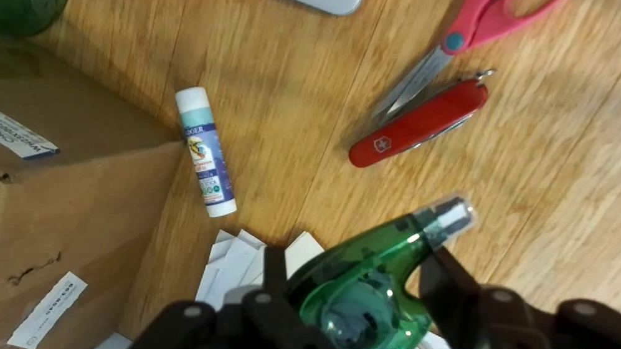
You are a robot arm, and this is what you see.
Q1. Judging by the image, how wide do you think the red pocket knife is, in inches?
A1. 0.8

